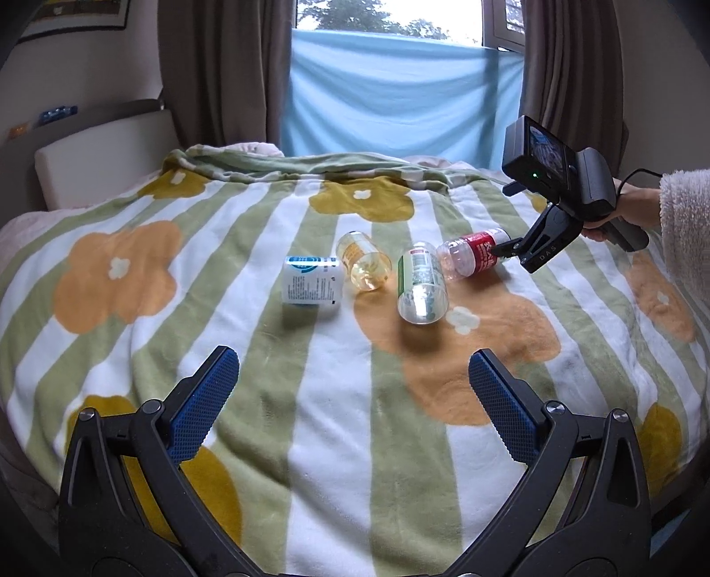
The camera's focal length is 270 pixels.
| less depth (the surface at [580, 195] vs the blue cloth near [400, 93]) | the surface at [580, 195] |
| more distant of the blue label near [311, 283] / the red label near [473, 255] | the red label |
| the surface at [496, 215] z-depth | 562 millimetres |
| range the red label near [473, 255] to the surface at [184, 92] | 1219 millimetres |
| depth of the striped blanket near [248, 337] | 299 millimetres |
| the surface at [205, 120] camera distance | 898 millimetres |
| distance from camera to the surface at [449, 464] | 181 millimetres |
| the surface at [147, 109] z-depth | 720 millimetres |
